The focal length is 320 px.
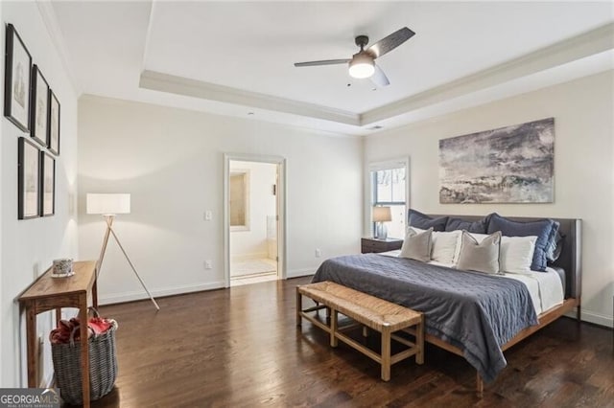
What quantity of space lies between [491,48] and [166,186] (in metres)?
4.14

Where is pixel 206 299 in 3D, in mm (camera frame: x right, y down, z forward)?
(-1342, 1277, 4230)

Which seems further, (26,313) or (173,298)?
(173,298)

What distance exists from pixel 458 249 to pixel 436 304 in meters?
1.35

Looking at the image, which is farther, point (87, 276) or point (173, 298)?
point (173, 298)

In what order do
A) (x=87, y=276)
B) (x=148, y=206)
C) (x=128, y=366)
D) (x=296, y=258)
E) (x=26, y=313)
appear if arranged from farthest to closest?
(x=296, y=258)
(x=148, y=206)
(x=128, y=366)
(x=87, y=276)
(x=26, y=313)

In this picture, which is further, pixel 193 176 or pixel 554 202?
pixel 193 176

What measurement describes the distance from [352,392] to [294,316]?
1.53 metres

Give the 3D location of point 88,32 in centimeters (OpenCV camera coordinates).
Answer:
(-170, -134, 246)

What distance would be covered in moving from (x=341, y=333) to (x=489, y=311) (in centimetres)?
128

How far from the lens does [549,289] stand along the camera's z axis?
117 inches

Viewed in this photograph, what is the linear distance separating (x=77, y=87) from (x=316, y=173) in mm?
3564

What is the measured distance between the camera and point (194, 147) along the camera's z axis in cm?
454

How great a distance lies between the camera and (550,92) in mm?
3588

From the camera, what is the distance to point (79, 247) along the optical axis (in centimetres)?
382

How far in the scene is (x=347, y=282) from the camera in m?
3.33

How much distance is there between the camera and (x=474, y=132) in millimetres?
4301

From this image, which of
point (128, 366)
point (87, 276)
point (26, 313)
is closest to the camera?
point (26, 313)

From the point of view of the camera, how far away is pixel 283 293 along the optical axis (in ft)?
14.8

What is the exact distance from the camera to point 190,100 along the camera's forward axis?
4027mm

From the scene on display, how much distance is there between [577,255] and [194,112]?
4964mm

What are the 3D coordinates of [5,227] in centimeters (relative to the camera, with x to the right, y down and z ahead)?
(-137, 11, 144)

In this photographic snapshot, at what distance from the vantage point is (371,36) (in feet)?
9.44
